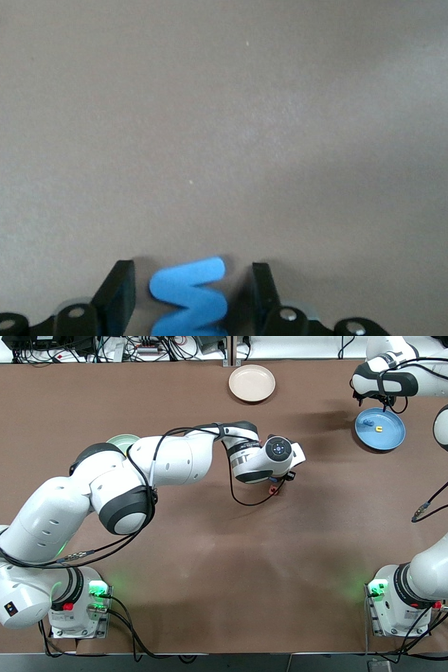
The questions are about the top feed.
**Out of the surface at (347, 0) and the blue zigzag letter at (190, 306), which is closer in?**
the blue zigzag letter at (190, 306)

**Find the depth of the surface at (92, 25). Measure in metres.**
roughly 0.171 m

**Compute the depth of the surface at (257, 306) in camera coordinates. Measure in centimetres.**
roughly 13.9 cm

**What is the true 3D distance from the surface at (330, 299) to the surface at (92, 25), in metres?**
roughly 0.165 m

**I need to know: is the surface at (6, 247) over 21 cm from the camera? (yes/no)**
no

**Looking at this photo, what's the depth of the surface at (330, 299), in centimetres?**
roughly 15.9 cm

